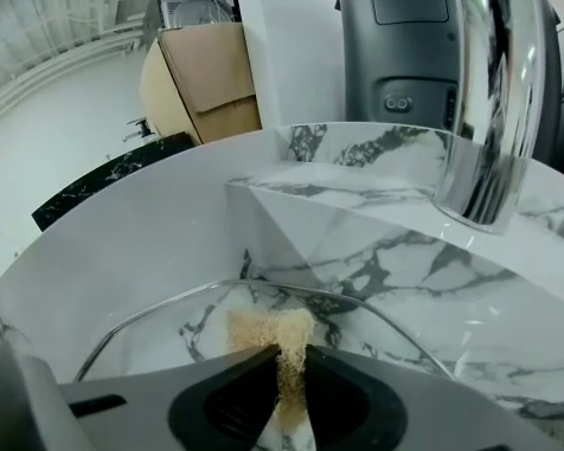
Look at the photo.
[request] Estimate how far from the lens the sink at (x=383, y=266) is.
[reply] roughly 9.2 centimeters
[request] What's the depth to the spot at (x=410, y=377)?
[reply] roughly 4.6 centimeters
[request] Hey, which is nearer the camera, the spot at (x=412, y=146) or the spot at (x=204, y=285)?
[reply] the spot at (x=412, y=146)
[request] Can you tell if the spot at (x=308, y=246) is more than 20 centimeters away from the camera? True or false?
[reply] false
[request] In this picture, how far from the camera is the spot at (x=446, y=180)?
[reply] roughly 7.7 centimeters
[request] What's the range from the camera to the spot at (x=388, y=207)?
[reply] roughly 9.1 centimeters
